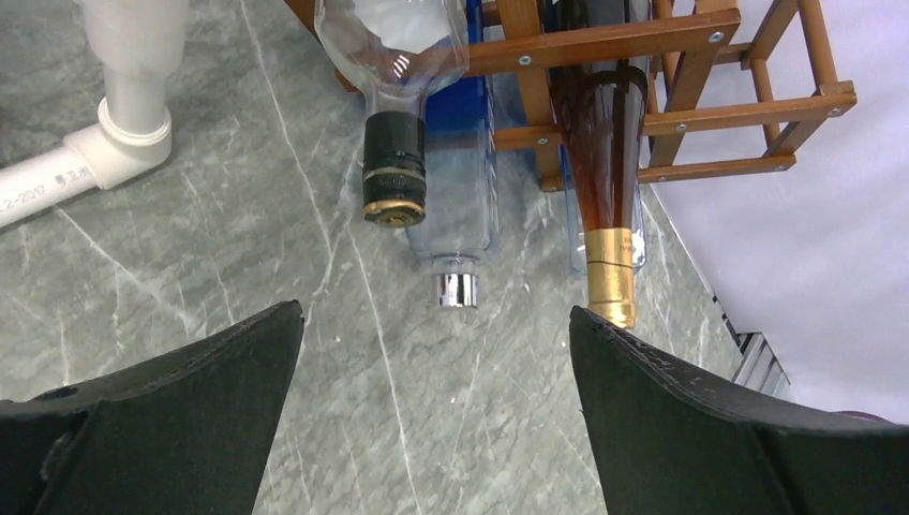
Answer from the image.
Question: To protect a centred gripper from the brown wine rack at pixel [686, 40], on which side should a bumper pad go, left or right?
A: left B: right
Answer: B

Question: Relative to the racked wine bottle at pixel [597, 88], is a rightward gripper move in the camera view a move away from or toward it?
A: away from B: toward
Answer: B

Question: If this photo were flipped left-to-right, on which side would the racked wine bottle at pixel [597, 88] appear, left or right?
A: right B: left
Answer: B

